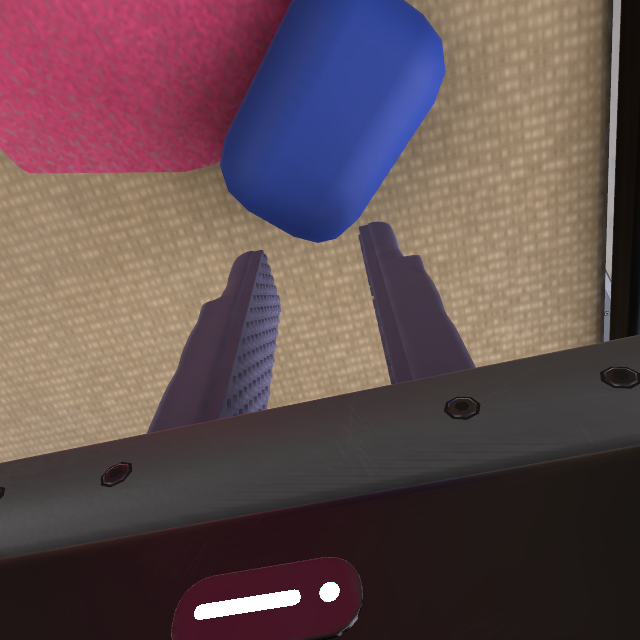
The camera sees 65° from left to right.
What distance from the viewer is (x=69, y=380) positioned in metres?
0.277

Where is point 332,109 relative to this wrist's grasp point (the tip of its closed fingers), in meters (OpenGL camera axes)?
(0.005, 0.050, 0.020)

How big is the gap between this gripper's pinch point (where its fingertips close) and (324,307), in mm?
72

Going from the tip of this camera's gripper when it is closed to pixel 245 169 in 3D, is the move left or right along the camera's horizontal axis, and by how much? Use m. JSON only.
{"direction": "left", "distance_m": 0.026}

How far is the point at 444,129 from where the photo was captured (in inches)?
8.48

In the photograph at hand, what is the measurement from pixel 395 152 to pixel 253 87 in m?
0.054

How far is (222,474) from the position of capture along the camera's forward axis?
0.223 feet

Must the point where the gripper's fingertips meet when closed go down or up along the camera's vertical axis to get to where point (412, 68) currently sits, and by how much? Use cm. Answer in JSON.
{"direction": "up", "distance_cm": 6.1}

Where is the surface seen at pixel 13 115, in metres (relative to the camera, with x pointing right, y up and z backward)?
(-0.124, 0.083, -0.203)

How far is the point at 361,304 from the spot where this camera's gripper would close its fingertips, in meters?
0.075

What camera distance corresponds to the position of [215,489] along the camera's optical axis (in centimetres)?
6.6

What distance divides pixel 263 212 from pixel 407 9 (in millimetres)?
81

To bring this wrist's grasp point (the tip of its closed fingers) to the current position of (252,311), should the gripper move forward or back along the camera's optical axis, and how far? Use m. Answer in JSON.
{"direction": "back", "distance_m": 0.043}

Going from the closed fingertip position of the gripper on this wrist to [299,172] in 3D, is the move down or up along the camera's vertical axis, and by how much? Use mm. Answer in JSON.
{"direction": "up", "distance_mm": 32}

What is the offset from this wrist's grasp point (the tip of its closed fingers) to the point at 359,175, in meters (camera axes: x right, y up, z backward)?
(0.015, 0.032, 0.007)

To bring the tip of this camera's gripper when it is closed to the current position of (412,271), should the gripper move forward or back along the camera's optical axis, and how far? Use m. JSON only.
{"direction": "back", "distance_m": 0.051}

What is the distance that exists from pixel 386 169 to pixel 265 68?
0.054 m

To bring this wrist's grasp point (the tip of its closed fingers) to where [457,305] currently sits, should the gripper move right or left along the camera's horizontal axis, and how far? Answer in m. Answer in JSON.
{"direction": "right", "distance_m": 0.071}

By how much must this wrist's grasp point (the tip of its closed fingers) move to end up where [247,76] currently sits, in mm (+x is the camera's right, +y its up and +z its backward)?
(-27, 74, -8)

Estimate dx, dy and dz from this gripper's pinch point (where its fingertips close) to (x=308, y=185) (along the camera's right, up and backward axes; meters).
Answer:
(-0.003, 0.028, 0.008)
